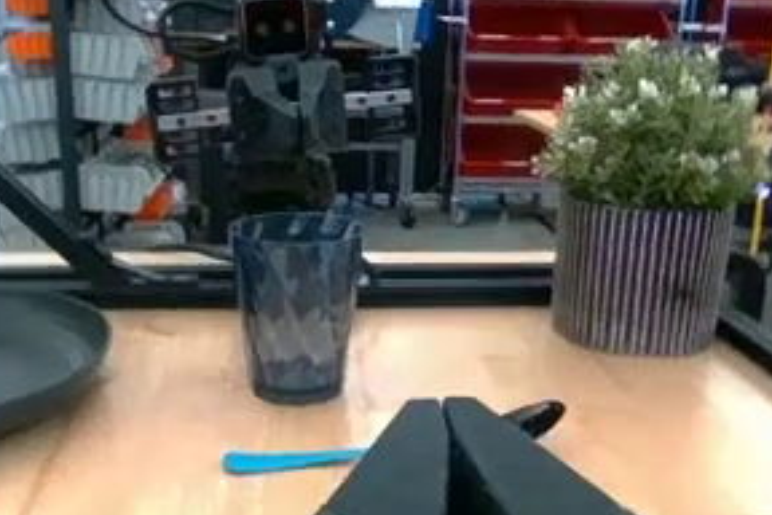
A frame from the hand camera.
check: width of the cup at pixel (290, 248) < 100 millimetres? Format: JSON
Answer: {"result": true}
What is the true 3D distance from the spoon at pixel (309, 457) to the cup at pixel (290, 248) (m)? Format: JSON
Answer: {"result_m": 0.128}
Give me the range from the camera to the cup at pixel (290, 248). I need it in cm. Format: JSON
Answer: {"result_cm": 53.7}
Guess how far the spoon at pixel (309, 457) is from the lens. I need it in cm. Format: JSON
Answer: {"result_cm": 50.4}
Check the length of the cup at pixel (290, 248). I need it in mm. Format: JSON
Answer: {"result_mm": 130}
